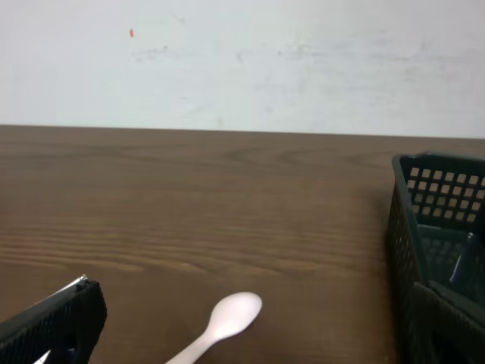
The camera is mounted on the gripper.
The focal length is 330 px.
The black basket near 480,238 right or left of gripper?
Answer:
Right.
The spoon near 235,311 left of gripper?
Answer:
Yep.
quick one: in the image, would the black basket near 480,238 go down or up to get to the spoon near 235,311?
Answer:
Down.
